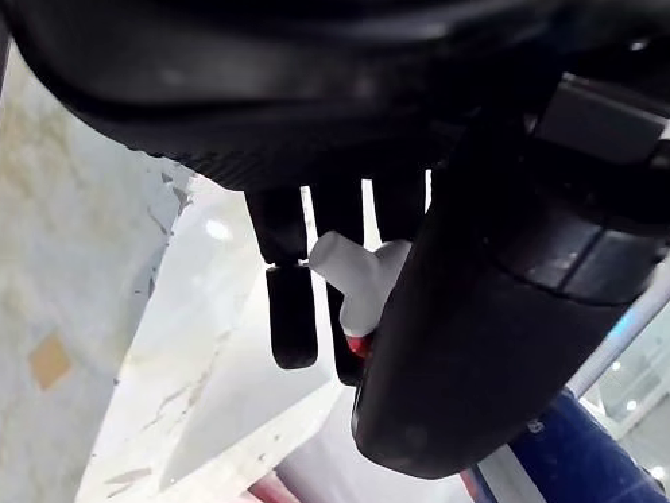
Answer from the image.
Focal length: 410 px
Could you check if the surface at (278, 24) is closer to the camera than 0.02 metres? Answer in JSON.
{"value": false}
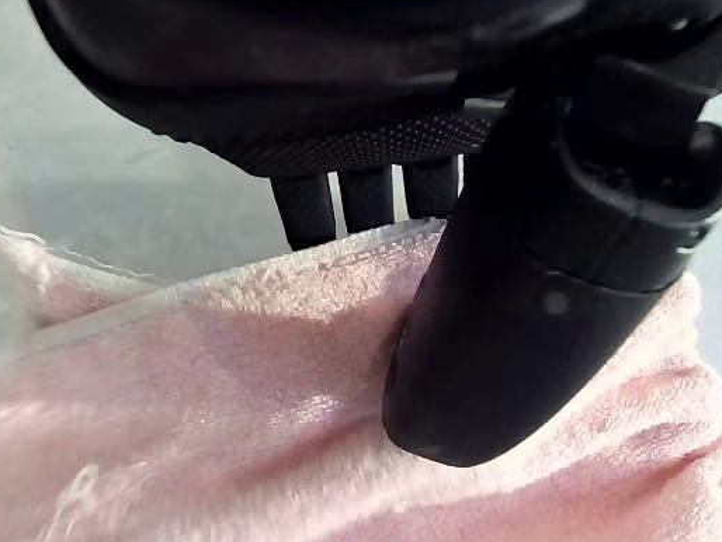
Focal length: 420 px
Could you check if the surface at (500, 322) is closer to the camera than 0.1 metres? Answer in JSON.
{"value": true}
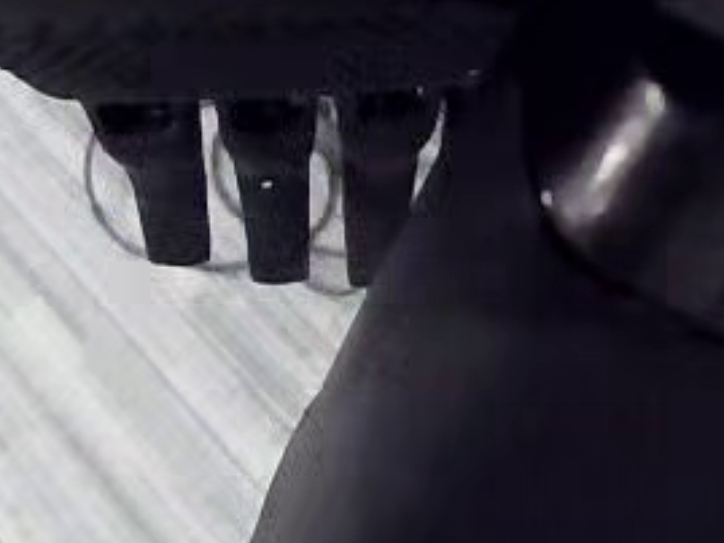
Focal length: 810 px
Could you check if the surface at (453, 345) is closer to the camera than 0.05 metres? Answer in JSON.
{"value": false}
